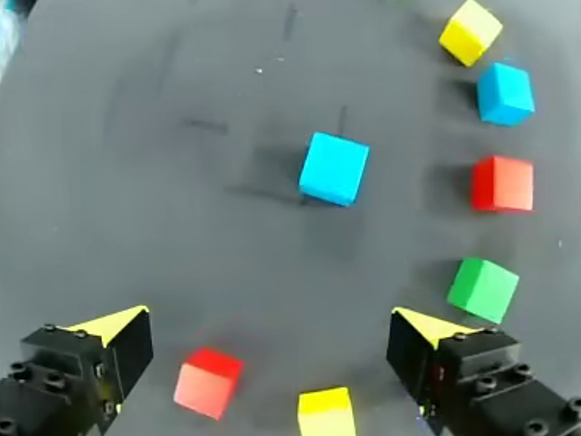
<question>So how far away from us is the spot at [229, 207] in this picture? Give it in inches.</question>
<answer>Roughly 7.9 inches.</answer>
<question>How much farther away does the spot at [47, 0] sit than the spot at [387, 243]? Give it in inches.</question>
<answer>By about 1.3 inches.</answer>
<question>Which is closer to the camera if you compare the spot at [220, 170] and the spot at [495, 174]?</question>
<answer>The spot at [495, 174] is the nearer one.</answer>
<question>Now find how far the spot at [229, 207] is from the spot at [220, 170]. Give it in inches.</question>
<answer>I get 1.0 inches.</answer>
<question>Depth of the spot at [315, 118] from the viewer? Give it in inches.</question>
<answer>The depth is 7.9 inches.</answer>
